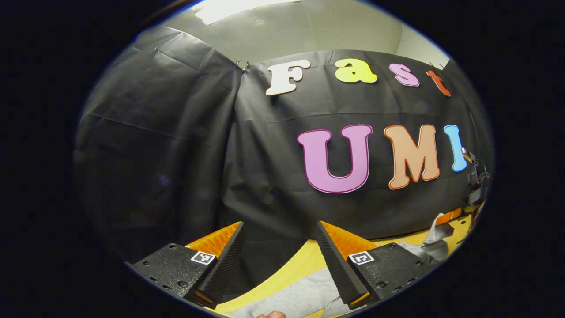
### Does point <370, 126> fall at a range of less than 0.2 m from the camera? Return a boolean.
False

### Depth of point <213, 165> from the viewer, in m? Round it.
0.62 m.

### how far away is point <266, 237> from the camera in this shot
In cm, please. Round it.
68 cm.

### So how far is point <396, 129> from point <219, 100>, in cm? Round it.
90 cm.

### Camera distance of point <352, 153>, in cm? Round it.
55 cm.

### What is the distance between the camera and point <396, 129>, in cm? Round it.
47 cm.

